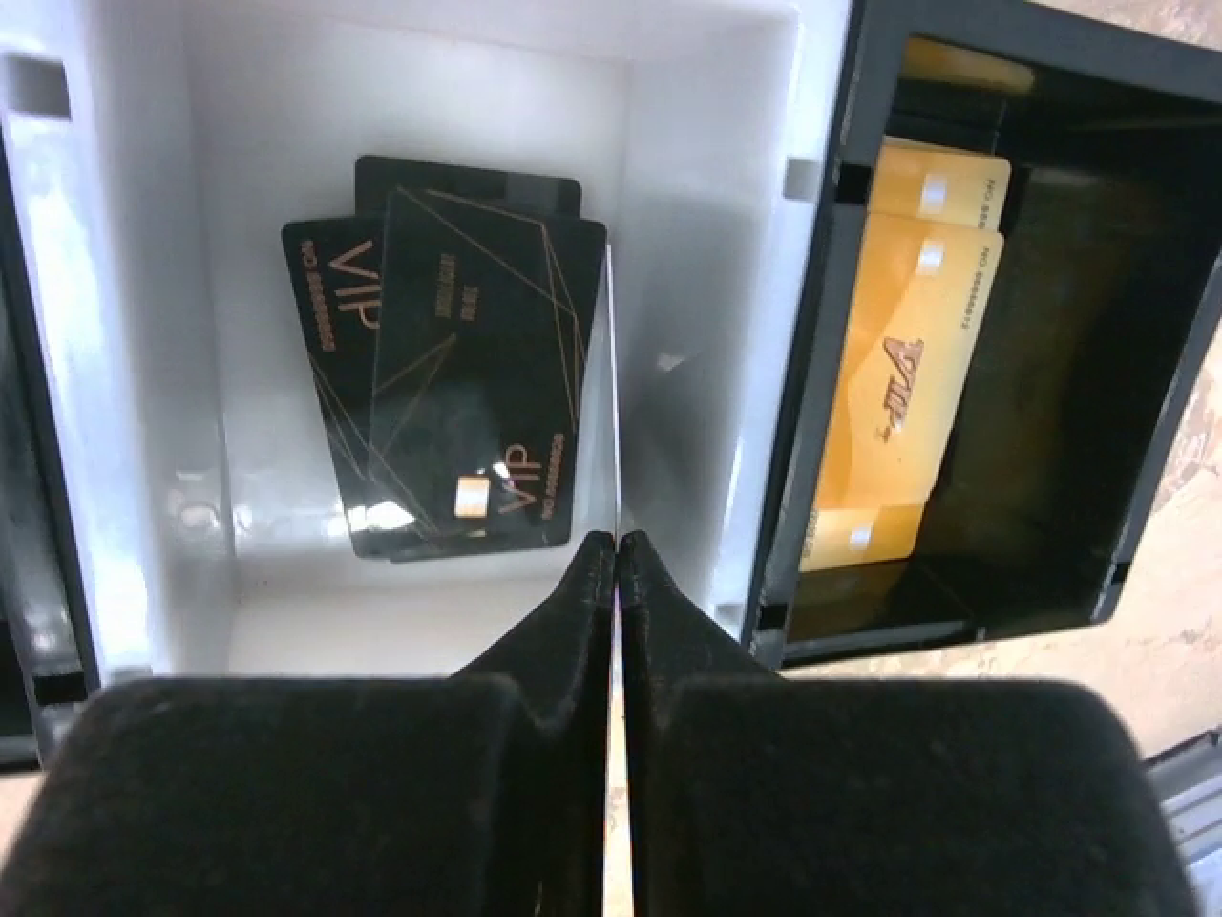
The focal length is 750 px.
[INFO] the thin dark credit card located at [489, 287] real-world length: 9.2 cm.
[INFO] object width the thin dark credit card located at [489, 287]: 5.3 cm.
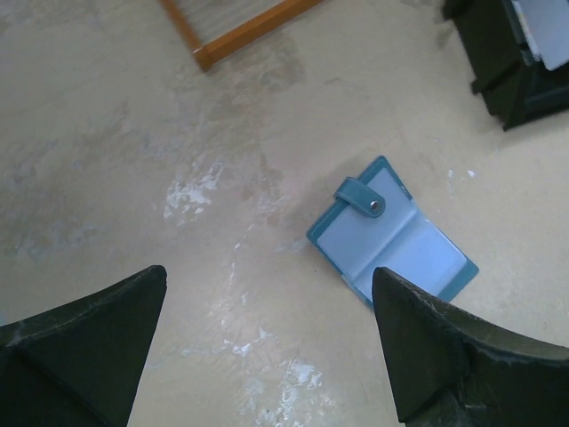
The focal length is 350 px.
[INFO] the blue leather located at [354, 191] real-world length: 4.6 cm.
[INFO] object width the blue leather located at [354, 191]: 2.3 cm.
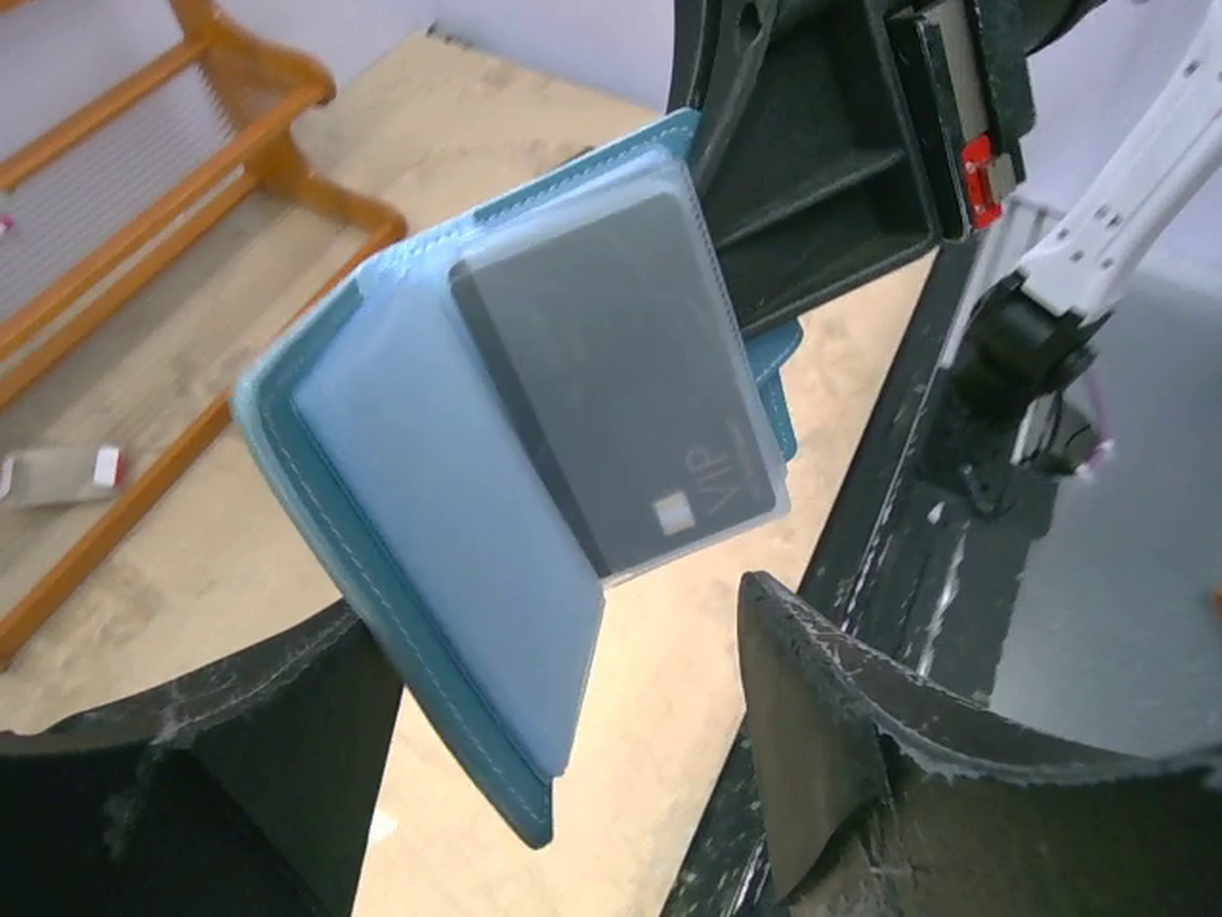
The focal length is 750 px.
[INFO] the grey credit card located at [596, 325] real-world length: 8.3 cm.
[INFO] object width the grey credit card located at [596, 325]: 5.3 cm.
